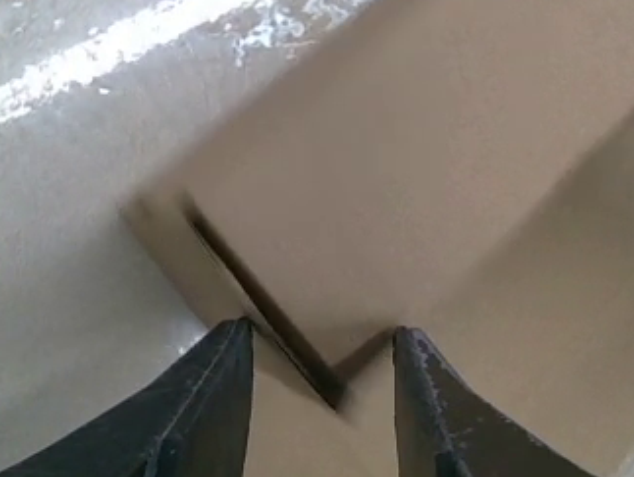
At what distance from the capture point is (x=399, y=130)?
0.152m

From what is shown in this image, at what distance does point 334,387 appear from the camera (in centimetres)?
14.8

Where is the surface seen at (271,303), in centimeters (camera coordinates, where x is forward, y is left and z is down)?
(14.3, 0.8, 1.2)

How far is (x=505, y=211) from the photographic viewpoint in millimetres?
158

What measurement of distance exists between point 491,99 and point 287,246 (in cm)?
5.3

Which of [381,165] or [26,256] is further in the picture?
[26,256]

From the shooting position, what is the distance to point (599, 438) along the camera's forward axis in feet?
0.931

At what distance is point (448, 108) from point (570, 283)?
14.6 cm

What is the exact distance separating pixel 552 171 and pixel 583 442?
15.7 cm

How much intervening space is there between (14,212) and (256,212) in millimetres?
94

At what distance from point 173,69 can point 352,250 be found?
0.101 m

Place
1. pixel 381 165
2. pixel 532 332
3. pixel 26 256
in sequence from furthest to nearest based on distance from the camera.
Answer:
pixel 532 332
pixel 26 256
pixel 381 165

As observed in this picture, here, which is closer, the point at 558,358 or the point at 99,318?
the point at 99,318

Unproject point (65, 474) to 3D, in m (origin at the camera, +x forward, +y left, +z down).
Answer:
(0.080, 0.026, 0.024)

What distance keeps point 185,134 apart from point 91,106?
27 millimetres

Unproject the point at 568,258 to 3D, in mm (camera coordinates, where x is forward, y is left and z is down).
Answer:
(277, -92, 7)

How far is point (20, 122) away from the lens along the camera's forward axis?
20.6 cm

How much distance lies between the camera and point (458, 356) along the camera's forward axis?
0.846ft

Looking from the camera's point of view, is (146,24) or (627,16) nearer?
(627,16)

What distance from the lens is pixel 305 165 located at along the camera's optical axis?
0.147m

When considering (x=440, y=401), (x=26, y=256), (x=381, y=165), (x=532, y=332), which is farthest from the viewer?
(x=532, y=332)

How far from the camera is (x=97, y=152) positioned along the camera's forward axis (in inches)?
8.42

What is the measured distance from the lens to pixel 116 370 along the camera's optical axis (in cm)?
21.9
